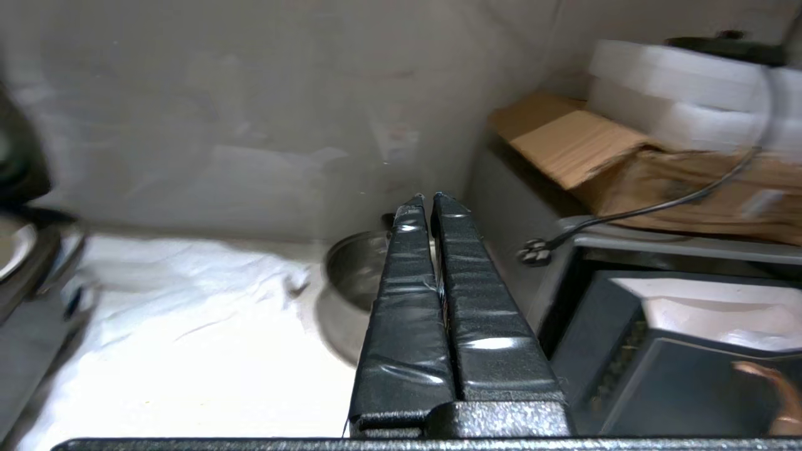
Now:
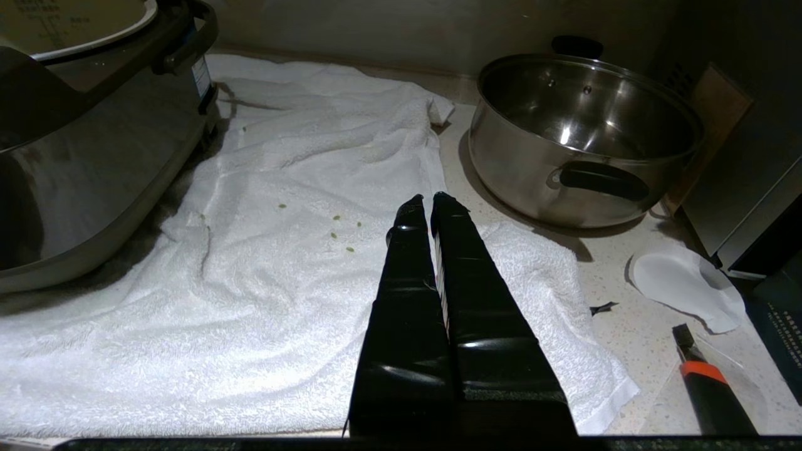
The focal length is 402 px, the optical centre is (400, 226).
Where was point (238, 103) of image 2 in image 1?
[102, 290]
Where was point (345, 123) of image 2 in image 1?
[212, 300]
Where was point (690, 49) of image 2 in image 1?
[471, 225]
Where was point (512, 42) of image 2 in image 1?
[352, 216]
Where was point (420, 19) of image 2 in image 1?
[277, 202]
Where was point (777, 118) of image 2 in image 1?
[514, 287]
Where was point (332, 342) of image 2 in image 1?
out of view
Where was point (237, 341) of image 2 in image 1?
out of view
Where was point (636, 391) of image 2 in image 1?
out of view
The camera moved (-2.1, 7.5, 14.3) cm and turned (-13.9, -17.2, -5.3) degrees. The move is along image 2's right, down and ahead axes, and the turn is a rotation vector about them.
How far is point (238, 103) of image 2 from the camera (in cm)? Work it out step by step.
Same point in image 1: (102, 290)
Lens distortion: small
With the camera's turn undone = (102, 290) rotated by (13.9, 17.2, 5.3) degrees = (260, 171)
Shift in y = 171 - 103 = 68 px
Pixels from centre = 171 - 226 = -55 px
Depth = (focal length * move down - pixels from centre * move ahead) / shift = (402 * 7.5 - (-55) * 14.3) / 68 = (3015 - (-786.5)) / 68 = 3801.5 / 68 = 55.9 cm
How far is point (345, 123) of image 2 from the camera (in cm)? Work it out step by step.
Same point in image 1: (212, 300)
Lens distortion: small
With the camera's turn undone = (212, 300) rotated by (13.9, 17.2, 5.3) degrees = (345, 188)
Shift in y = 188 - 123 = 65 px
Pixels from centre = 188 - 226 = -38 px
Depth = (focal length * move down - pixels from centre * move ahead) / shift = (402 * 7.5 - (-38) * 14.3) / 65 = (3015 - (-543.4)) / 65 = 3558.4 / 65 = 54.7 cm
